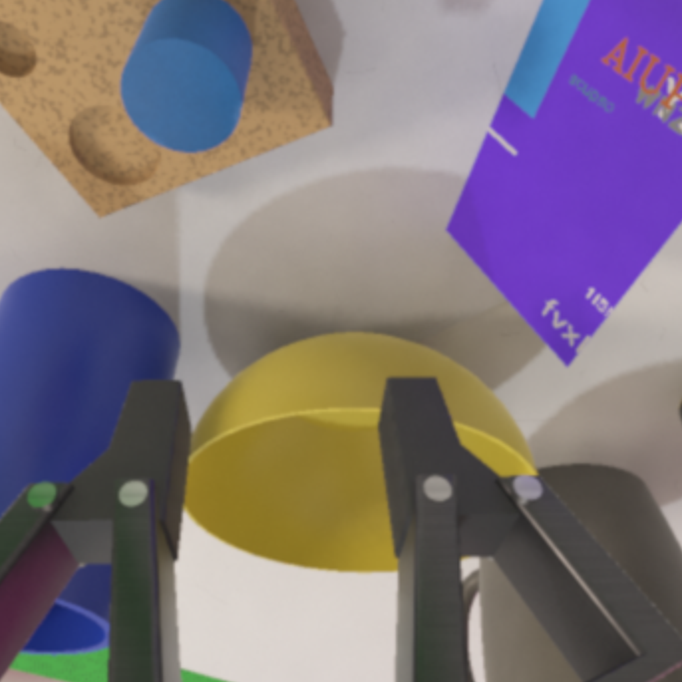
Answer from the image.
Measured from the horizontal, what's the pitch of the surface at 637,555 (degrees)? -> 84°
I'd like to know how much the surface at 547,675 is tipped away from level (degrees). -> 89°
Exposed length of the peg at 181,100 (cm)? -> 2.2 cm
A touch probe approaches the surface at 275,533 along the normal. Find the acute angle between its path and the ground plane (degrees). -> 9°
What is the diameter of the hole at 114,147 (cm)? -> 2.2 cm
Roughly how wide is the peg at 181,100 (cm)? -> 2.3 cm
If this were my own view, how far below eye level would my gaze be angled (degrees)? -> 40°
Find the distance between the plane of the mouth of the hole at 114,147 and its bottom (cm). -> 0.3 cm
